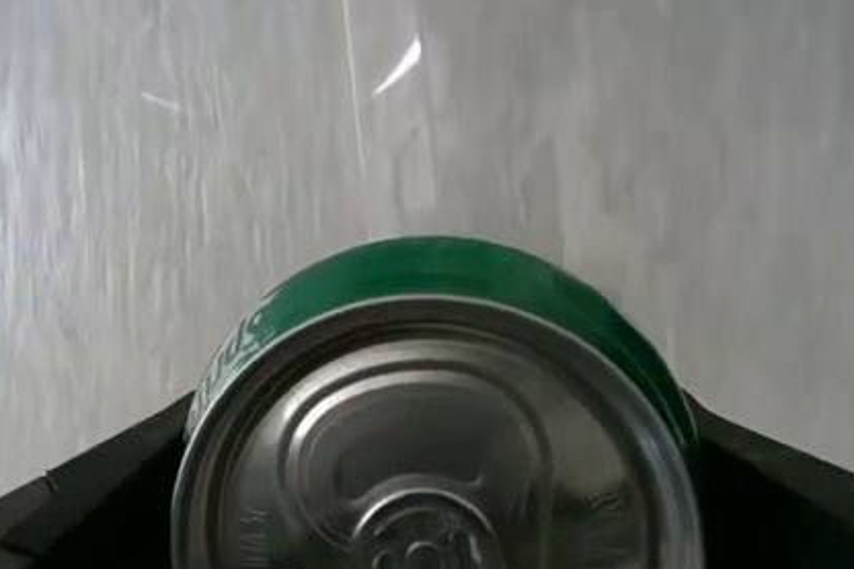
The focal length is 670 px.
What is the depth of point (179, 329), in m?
0.212
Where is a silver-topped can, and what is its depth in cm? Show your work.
Pixel: (438, 518)
Opposite edges: (185, 456), (686, 456)
Span in the image = 686 − 185 = 501 px
True span ≈ 5.6 cm
Distance = focal length × true span ÷ span in the image = 670 × 5.6 ÷ 501 = 7.5 cm
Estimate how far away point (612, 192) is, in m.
0.195
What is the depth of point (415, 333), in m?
0.074
